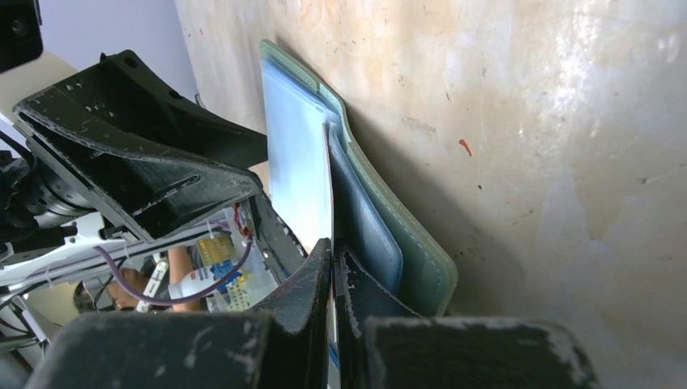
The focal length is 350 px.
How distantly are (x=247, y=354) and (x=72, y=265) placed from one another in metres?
0.839

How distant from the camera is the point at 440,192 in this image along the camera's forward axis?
0.331ft

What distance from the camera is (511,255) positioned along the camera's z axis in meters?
0.084

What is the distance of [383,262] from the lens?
110 millimetres

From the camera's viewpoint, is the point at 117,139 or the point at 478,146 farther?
the point at 117,139

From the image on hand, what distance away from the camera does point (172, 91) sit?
0.232 metres

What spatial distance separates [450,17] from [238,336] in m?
0.079

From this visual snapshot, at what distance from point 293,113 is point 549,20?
4.77 inches

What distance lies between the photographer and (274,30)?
0.186 meters

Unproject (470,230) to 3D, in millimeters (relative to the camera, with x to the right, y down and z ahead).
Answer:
(34, 9, 94)

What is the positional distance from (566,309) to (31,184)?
296mm

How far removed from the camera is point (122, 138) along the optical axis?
18.9 cm

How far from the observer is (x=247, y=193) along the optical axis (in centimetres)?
20.7

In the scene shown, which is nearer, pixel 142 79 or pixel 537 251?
pixel 537 251

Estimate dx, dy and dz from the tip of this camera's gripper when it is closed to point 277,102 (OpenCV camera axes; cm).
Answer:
(-2.9, -6.8, 2.7)

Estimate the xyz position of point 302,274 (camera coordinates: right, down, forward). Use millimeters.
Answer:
(-12, 22, 101)

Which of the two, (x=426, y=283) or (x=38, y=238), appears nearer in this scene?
(x=426, y=283)

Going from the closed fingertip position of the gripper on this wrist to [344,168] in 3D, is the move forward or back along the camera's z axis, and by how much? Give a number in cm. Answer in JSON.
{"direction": "back", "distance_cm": 2.3}

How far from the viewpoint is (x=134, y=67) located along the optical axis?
0.225 meters

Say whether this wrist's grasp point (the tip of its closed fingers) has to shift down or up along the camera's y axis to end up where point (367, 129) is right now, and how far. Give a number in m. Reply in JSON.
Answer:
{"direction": "up", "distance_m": 0.045}

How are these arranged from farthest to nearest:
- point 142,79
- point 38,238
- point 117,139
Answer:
1. point 38,238
2. point 142,79
3. point 117,139

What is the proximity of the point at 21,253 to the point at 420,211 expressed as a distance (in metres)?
0.320

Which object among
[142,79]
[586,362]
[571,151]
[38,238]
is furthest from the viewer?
[38,238]

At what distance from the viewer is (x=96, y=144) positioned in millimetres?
180

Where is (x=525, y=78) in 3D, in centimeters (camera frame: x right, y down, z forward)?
(3.5, -2.3, 6.7)

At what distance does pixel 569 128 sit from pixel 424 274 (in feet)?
0.179

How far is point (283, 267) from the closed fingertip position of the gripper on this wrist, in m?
0.208
